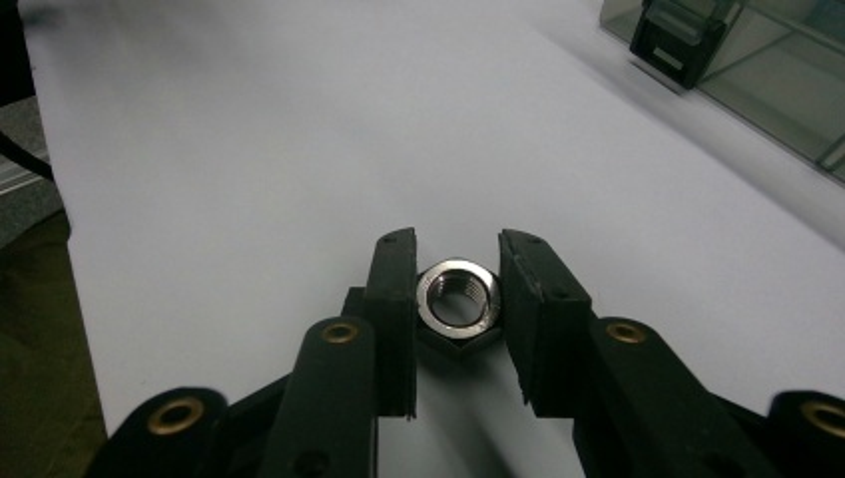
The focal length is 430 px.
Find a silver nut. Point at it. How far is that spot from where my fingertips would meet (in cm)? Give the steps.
Where the fingertips would meet: pixel (456, 263), depth: about 11.2 cm
Silver nut: pixel (455, 277), depth: about 9.6 cm
Ahead = object depth - fingertip depth = 9.6 - 11.2 = -1.6 cm
Right of the fingertips: about -0.1 cm
Down from the fingertips: about 0.2 cm
Distance = sqrt(ahead^2 + right^2 + down^2) = sqrt((-1.6)^2 + (-0.1)^2 + 0.2^2) = 1.6 cm
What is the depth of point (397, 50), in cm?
17.5
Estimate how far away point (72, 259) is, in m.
0.128
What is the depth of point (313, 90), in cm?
16.3
